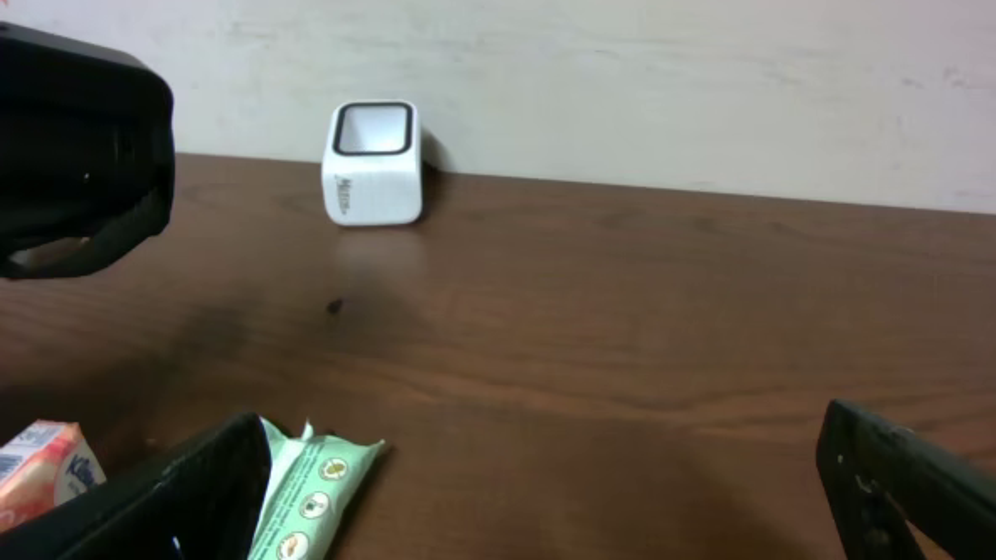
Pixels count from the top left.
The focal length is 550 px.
The green packet at (320, 468): does the gripper go up or down in its camera picture to point straight at it? down
Sideways adjustment for the green packet at (320, 468) (millimeters)? left 100
gripper to the white barcode scanner at (372, 158): go left or go right? left
